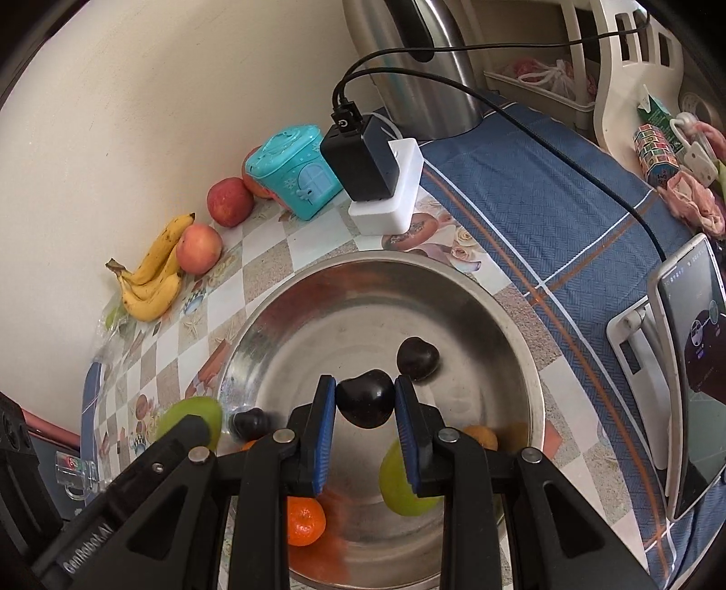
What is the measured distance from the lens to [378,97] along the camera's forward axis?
0.361m

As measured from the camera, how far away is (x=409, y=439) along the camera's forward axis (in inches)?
3.17

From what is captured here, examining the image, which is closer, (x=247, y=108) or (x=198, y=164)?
(x=247, y=108)

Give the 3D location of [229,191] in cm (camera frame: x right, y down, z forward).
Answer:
(-18.7, -17.1, 33.6)

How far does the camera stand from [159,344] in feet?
1.107

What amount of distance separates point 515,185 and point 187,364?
40.2cm

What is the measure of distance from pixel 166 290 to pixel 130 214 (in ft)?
0.640

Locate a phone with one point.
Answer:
(694,345)

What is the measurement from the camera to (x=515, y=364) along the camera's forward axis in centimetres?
12.7

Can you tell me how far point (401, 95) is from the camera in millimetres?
250

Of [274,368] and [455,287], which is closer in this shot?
[455,287]

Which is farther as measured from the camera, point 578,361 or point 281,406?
point 281,406

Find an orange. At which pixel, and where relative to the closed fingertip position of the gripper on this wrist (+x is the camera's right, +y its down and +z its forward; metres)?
(306, 520), offset (-0.035, 0.093, 0.006)

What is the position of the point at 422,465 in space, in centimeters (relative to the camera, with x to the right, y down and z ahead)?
(1.7, 4.3, 6.9)

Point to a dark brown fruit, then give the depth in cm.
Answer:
(365, 406), 11.0 cm

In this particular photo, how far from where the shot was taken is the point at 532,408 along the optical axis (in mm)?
111

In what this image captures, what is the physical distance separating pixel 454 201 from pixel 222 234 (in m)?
0.345

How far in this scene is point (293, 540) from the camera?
0.420 ft

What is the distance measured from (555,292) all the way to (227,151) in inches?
18.66

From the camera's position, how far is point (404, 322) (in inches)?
7.73
